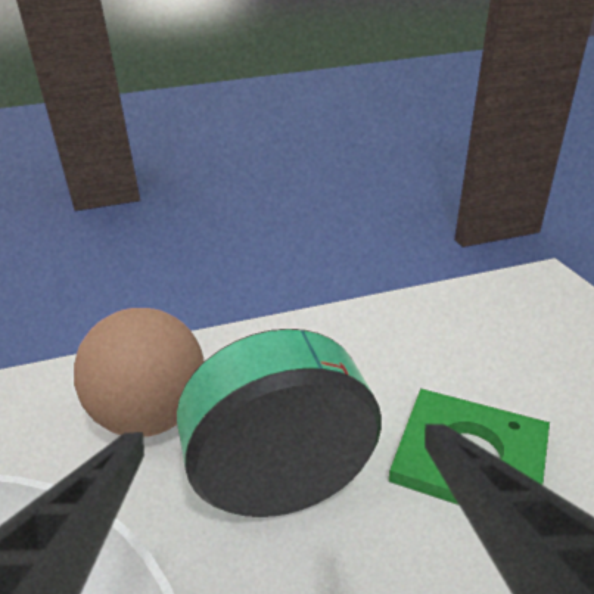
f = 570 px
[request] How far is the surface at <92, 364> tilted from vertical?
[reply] approx. 41 deg
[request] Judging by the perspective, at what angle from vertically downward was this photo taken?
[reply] approx. 56 deg
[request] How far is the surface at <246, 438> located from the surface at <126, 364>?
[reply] approx. 8 centimeters
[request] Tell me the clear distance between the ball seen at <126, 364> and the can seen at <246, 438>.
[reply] approx. 2 centimeters
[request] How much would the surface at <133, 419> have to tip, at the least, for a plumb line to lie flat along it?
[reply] approx. 2 deg
